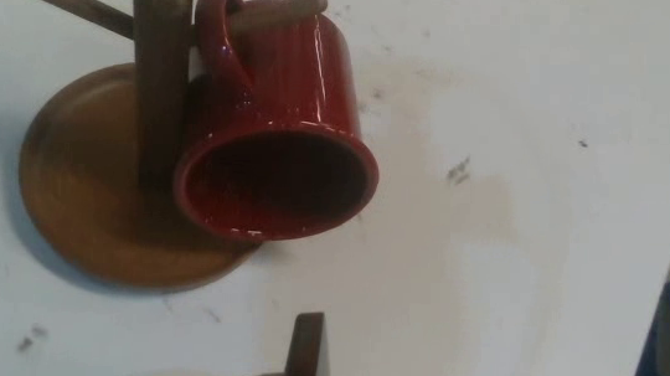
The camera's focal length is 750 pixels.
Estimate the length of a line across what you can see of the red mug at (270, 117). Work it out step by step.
Physical size ≈ 8.1 cm
Opposite edges: (186, 107), (359, 129)
Size in pixels = √((359 - 186)² + (129 - 107)²) = 174 px
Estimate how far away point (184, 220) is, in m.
0.42
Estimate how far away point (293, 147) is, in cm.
41.6
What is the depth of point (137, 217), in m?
0.42
